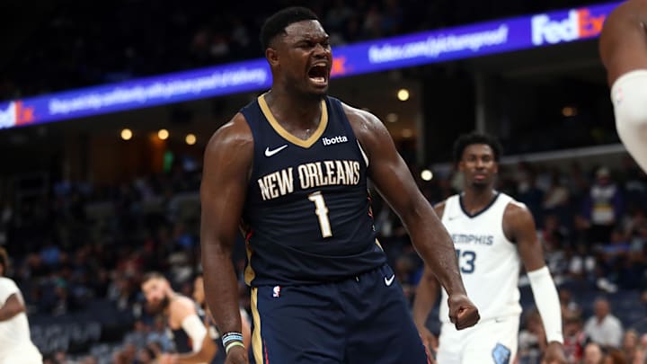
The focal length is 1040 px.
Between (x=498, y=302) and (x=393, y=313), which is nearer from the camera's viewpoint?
(x=393, y=313)

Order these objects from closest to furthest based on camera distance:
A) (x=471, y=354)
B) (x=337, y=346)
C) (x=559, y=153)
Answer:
(x=337, y=346)
(x=471, y=354)
(x=559, y=153)

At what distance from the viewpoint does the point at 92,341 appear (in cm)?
1744

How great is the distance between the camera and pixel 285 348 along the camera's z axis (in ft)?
13.4

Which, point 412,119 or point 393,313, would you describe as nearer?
point 393,313

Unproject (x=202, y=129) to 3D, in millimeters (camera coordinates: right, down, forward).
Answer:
(-3240, -1397, 27812)

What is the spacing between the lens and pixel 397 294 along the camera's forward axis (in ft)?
14.0

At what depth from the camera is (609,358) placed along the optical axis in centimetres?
933

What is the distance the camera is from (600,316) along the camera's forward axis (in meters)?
11.4

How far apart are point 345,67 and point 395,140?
8.98m

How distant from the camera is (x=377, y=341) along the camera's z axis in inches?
162

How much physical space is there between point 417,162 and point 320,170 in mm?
16858

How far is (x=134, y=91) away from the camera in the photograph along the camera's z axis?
21.6 metres

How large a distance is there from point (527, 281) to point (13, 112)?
14108mm

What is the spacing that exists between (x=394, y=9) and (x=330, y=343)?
16.8 metres

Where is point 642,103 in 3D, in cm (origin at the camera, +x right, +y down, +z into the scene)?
(73, -18, 237)

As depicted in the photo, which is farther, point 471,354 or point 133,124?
point 133,124

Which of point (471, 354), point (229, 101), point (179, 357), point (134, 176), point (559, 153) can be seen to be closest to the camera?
point (471, 354)

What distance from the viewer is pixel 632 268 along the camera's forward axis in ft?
42.7

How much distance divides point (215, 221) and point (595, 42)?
15599 mm

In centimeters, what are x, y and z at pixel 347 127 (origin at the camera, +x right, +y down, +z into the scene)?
(10, -23, 433)

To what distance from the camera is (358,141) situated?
432 cm

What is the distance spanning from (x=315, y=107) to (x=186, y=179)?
20670 mm
